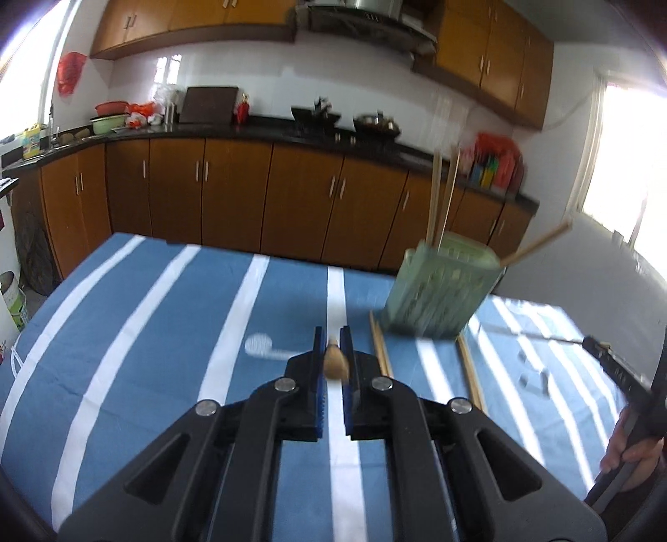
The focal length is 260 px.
**what is distance of point [244, 276] to the camera
(in metres) Tell me briefly.**
Maybe 0.38 meters.

**Which object lies further away from the lens, point [215, 247] or point [214, 295]? Answer in a sentence.**
That would be point [215, 247].

**If I'm looking through this camera, how far away is point [350, 56] in metres? Tell me briefly.**
Around 1.33 meters.

**What distance separates point [229, 208] from the camera in metres? Answer in a sentence.**
I'd estimate 1.33 meters.

**How much distance separates the camera from point [324, 103] in metres? Tell me briefly.**
About 1.22 meters from the camera.

**From the camera, how far is point [504, 174] in metres? Tell me briefly.**
1.51 meters, roughly.

